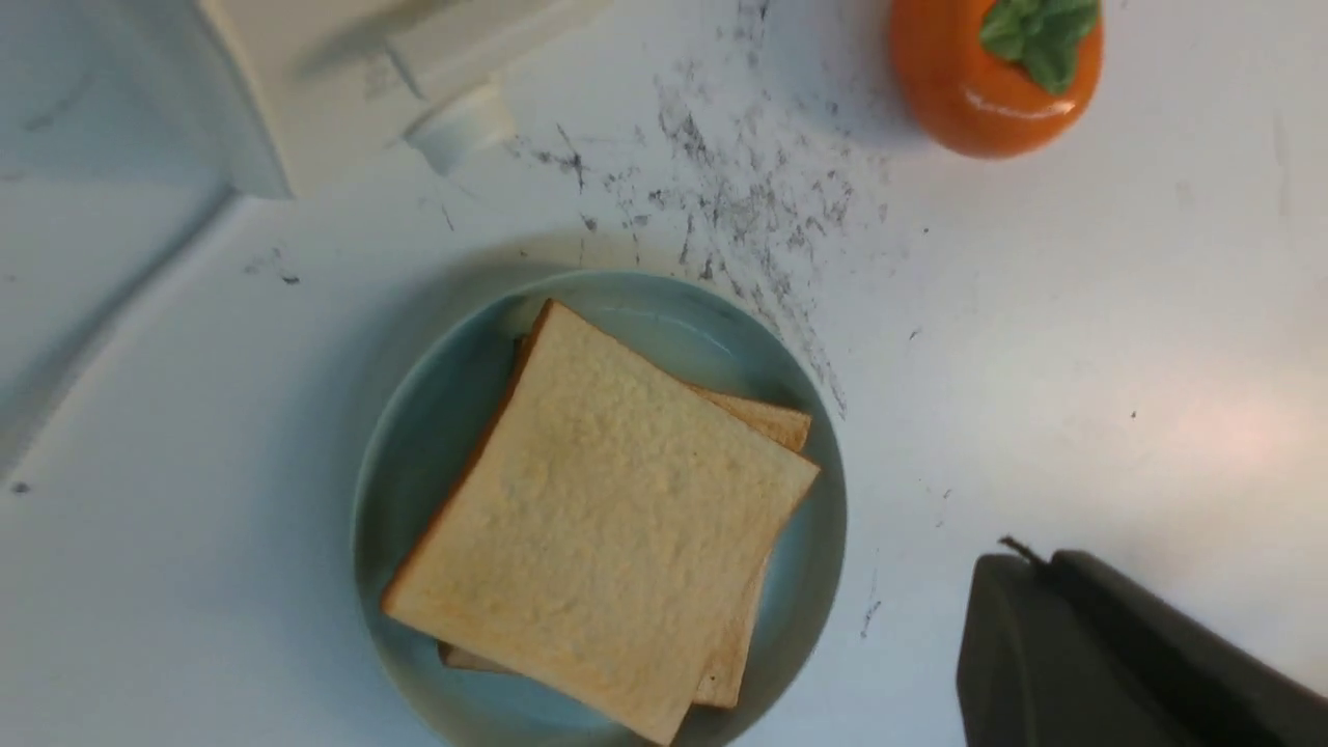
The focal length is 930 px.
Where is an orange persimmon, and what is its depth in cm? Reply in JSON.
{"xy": [993, 105], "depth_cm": 34.5}
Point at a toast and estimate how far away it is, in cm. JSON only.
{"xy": [578, 569], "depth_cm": 31.9}
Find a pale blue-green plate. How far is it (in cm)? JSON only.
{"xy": [675, 323], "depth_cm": 35.8}
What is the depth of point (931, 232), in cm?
40.1
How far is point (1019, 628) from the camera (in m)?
0.097
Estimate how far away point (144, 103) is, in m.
0.295
